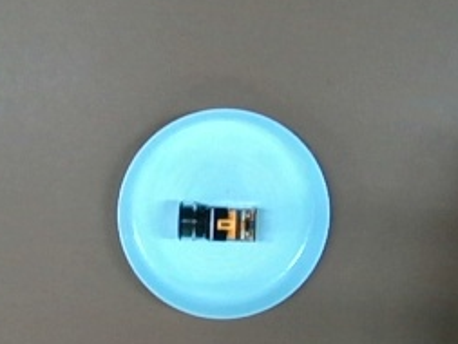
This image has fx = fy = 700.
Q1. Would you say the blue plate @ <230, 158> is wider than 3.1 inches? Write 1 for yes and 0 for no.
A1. 1

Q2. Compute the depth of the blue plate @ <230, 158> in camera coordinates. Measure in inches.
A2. Estimated at 24.6 inches.

